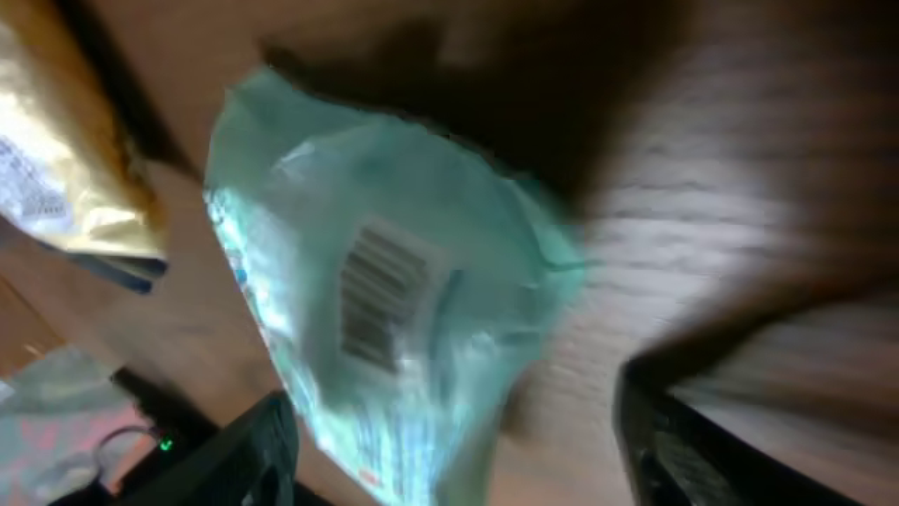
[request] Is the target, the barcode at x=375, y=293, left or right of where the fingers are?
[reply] Left
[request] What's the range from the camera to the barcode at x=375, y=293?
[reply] 7.0 centimetres
